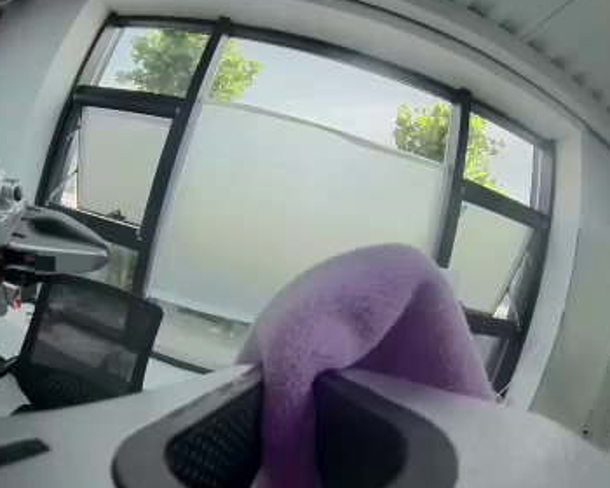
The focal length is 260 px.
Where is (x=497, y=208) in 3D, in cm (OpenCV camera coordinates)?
(136.2, -24.2, 163.7)

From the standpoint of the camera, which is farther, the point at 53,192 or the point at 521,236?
the point at 521,236

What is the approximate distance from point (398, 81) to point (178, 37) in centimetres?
163.4

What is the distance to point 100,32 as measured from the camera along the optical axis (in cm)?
128.4

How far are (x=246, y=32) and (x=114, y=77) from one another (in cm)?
106.0

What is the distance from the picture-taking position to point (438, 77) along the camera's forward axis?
1.550 meters

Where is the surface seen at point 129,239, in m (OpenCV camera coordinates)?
(-1.029, -0.021, 1.364)

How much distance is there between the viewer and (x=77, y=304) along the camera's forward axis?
2.491 feet

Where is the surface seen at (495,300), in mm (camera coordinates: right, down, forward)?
(1471, 441, 1785)

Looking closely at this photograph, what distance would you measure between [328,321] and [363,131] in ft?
5.741

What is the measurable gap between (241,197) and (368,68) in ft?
4.065

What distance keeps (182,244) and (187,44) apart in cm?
145.4

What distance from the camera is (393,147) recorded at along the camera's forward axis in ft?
5.394

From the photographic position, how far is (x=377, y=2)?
1.178 metres

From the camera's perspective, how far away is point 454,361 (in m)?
0.098

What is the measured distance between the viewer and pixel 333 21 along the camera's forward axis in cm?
130.8

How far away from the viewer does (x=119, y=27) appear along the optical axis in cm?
141.1

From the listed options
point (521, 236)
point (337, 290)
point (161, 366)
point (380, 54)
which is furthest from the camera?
point (521, 236)

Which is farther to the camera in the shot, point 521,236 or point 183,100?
point 521,236

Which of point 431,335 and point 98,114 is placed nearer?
point 431,335

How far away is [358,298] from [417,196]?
173.2cm

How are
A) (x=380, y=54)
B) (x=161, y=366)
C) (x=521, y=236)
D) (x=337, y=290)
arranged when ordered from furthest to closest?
(x=521, y=236) → (x=380, y=54) → (x=161, y=366) → (x=337, y=290)

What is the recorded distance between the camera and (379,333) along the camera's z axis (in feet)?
0.316
